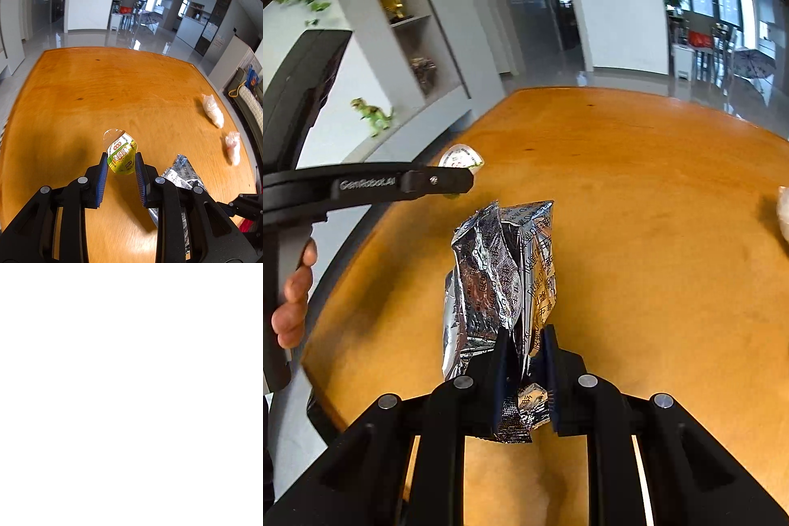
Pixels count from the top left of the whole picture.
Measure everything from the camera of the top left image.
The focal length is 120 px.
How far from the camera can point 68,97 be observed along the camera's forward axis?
247 mm

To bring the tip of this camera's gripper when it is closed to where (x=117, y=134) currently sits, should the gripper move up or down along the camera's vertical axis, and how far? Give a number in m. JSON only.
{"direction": "up", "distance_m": 0.031}

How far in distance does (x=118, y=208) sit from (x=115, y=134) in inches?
4.80

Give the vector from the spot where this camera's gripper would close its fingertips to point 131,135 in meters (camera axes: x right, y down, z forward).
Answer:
(0.011, -0.027, 0.108)

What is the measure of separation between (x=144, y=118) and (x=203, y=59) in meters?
3.30

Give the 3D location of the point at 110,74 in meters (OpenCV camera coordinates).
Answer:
(-0.058, -0.161, 0.322)

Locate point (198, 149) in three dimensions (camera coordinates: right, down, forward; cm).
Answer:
(16.0, 4.2, 26.7)

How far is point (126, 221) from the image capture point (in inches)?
6.18

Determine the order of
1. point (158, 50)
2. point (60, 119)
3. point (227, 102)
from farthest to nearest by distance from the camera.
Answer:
1. point (158, 50)
2. point (227, 102)
3. point (60, 119)

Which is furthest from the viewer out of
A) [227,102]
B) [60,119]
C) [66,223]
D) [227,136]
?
[227,102]

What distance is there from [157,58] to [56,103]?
441 mm

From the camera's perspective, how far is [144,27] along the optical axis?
2.80m

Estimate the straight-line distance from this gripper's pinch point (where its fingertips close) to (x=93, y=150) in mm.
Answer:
91

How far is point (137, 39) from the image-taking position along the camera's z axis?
188.9 centimetres

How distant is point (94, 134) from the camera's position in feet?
0.72

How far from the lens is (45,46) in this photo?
1135 millimetres

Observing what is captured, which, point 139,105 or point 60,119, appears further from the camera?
point 139,105

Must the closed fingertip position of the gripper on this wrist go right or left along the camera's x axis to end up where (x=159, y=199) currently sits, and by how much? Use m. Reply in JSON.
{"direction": "right", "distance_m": 0.028}

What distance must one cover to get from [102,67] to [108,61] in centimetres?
4.7

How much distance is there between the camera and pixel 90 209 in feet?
0.51

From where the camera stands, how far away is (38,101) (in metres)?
0.22

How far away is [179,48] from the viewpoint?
2.35 m

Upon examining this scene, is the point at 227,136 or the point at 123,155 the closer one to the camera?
the point at 123,155

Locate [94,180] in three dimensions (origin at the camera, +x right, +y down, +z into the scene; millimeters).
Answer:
(-25, 34, 79)

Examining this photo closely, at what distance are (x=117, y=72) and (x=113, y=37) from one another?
1.96m

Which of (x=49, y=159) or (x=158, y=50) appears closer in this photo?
(x=49, y=159)

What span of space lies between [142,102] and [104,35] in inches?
84.07
